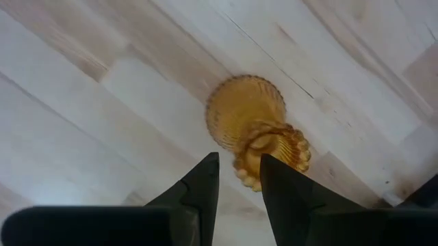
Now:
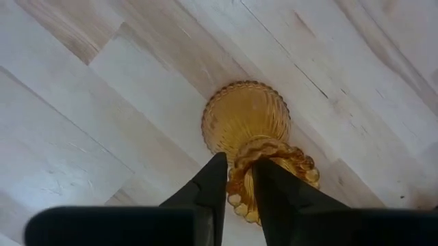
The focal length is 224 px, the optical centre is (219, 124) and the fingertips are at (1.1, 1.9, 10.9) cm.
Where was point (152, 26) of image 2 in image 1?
[153, 46]
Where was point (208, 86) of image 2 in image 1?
[205, 93]
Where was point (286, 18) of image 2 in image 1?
[270, 32]
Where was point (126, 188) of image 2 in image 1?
[137, 190]
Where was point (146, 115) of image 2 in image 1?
[150, 122]
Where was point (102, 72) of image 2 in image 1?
[112, 87]
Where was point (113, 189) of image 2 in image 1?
[125, 191]
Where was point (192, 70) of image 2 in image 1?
[190, 81]
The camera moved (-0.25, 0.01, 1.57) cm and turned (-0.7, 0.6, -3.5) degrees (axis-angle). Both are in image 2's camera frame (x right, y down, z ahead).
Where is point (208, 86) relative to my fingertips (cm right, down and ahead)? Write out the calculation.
Same point in image 1: (205, 93)
Lens distortion: small
With the camera's turn undone = (205, 93) rotated by (0.7, -0.6, 3.5) degrees = (205, 89)
Disparity in x = 205 - 208 = -3 px, too small to triangulate
Depth by eye: about 12.7 cm
Right of the camera = (x - centre x) * depth / focal length = (208 - 219) * 12.7 / 224 = -0.6 cm
Down from the camera = (y - centre y) * depth / focal length = (86 - 124) * 12.7 / 224 = -2.2 cm
Offset = (right, down, depth) - fingertips = (-0.6, -2.2, 12.7) - (1.1, 1.9, 10.9) = (-1.7, -4.1, 1.8) cm
Would closing now pinch that exact spot? no
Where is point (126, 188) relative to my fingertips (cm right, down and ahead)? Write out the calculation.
Same point in image 1: (137, 190)
Lens distortion: small
With the camera's turn undone = (137, 190) rotated by (0.7, -0.6, 3.5) degrees = (131, 182)
Disparity in y = 182 - 188 = -6 px, too small to triangulate
Depth by eye: about 14.3 cm
Right of the camera = (x - centre x) * depth / focal length = (126 - 219) * 14.3 / 224 = -5.9 cm
Down from the camera = (y - centre y) * depth / focal length = (188 - 124) * 14.3 / 224 = 4.1 cm
Offset = (right, down, depth) - fingertips = (-5.9, 4.1, 14.3) - (1.1, 1.9, 10.9) = (-7.0, 2.2, 3.4) cm
Would closing now pinch that exact spot? no
